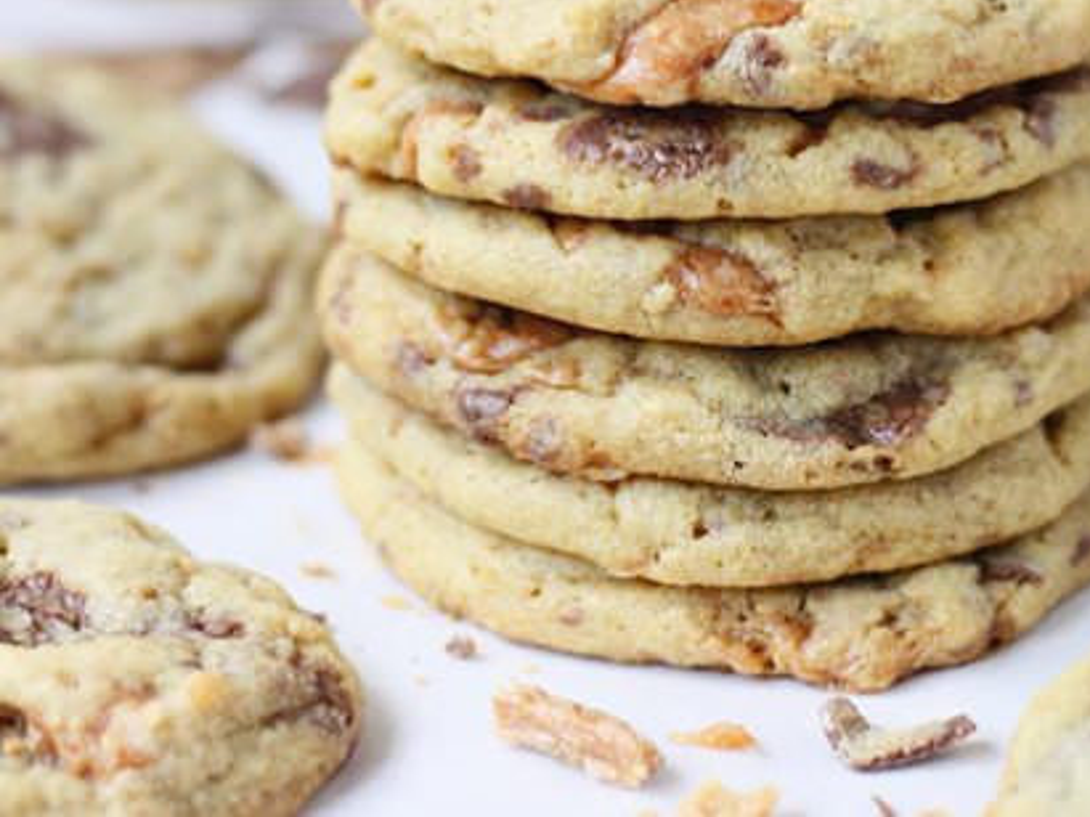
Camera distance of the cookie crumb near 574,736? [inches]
13.6 in

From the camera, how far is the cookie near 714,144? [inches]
13.6 in

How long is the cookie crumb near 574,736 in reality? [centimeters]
1.6 cm

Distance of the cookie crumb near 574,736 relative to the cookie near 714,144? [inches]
2.2 in

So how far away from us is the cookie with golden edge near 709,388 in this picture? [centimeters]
35.4 cm

